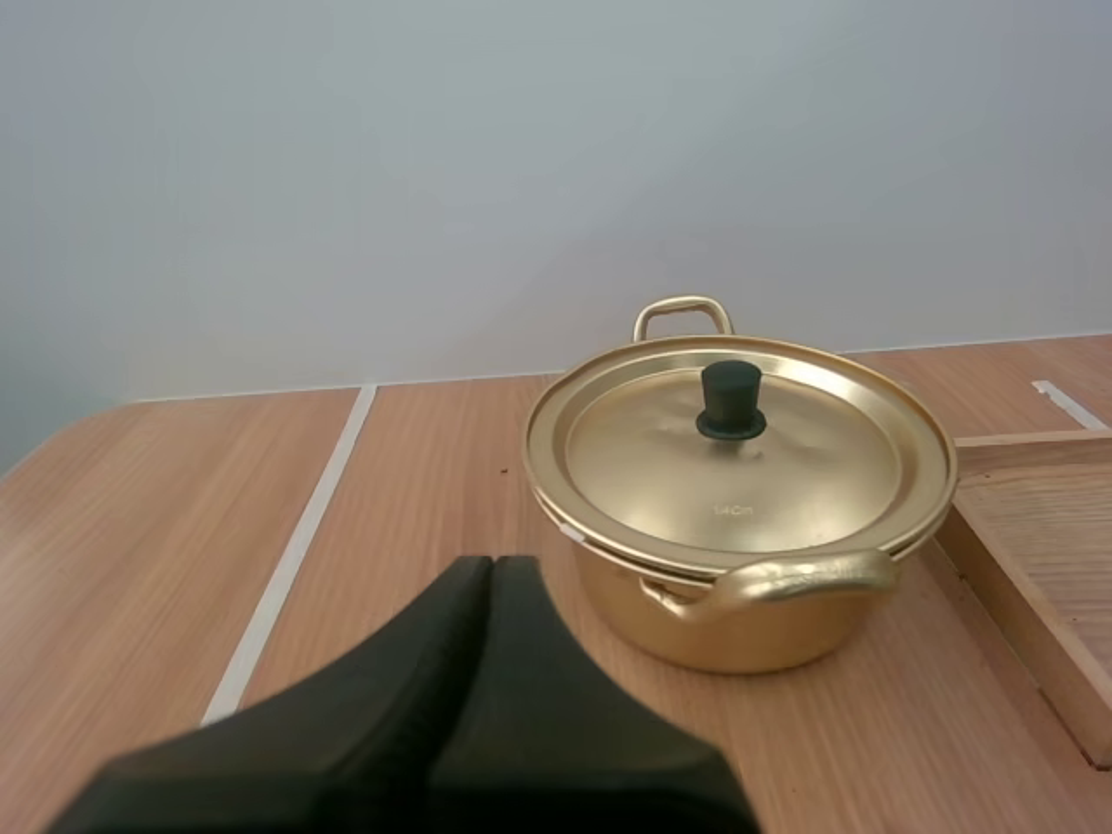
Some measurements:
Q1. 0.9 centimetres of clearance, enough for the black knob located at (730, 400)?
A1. no

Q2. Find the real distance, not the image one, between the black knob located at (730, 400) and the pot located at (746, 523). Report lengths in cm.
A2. 5.2 centimetres

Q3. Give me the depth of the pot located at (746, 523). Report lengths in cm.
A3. 23.2 centimetres

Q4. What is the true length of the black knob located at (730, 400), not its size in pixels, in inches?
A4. 1.2 inches

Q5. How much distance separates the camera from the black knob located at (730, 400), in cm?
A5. 26.1 centimetres

